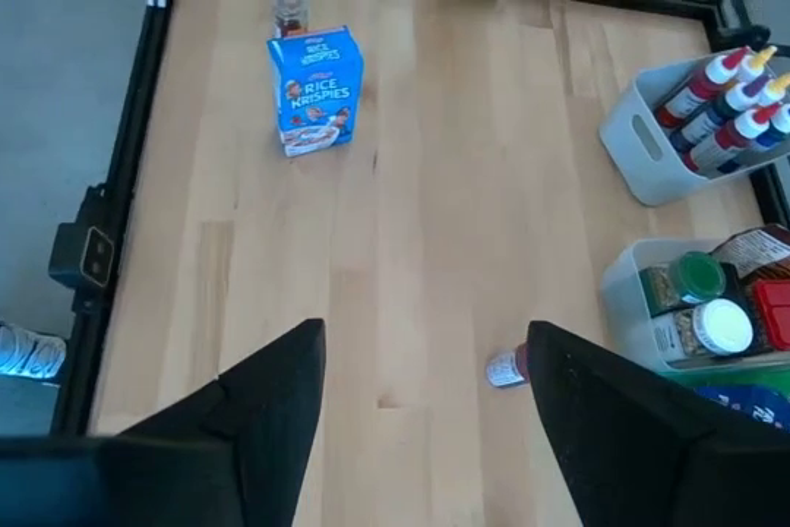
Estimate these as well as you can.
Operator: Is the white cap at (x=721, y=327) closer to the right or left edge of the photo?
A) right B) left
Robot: A)
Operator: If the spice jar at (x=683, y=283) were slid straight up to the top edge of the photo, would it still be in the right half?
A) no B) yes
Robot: B)
